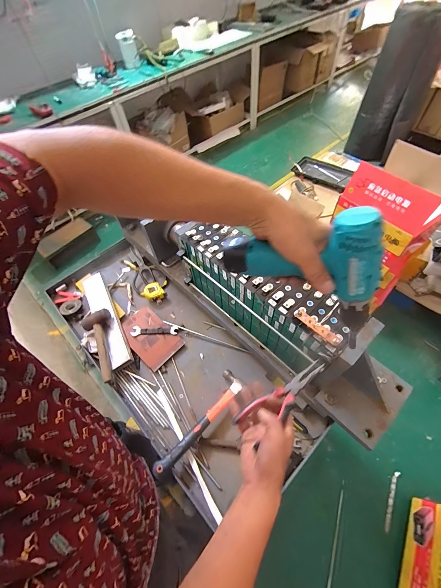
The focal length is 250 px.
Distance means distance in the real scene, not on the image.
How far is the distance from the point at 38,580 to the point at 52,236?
2.11 meters

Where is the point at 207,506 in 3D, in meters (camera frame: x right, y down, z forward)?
(-0.033, 0.533, 0.606)

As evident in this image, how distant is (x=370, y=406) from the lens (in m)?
0.61

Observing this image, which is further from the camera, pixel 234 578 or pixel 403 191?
pixel 403 191

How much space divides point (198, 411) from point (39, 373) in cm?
56.0

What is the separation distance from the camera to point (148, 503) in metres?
0.42

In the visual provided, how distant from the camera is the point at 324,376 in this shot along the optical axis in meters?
0.65

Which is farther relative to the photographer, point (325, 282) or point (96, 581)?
point (325, 282)

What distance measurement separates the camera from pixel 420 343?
1.47 metres

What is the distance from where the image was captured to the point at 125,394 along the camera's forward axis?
2.498 ft

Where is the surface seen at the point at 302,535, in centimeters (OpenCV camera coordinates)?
(37.8, 111.5, 110.5)

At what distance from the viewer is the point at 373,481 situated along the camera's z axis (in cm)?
113.7

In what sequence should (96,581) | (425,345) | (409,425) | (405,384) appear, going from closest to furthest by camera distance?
(96,581) < (405,384) < (409,425) < (425,345)

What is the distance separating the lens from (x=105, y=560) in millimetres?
222

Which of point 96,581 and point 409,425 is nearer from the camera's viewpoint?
point 96,581

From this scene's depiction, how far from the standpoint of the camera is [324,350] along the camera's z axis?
1.687ft

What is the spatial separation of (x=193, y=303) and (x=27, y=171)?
0.72m

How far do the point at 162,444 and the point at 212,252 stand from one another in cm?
54.6

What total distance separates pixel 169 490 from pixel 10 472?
1.22 metres

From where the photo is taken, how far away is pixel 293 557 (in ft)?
3.51

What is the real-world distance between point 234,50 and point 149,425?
2778 mm

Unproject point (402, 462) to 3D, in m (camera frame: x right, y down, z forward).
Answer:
(0.866, 0.808, 1.160)

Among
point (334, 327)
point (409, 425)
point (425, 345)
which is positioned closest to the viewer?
point (334, 327)
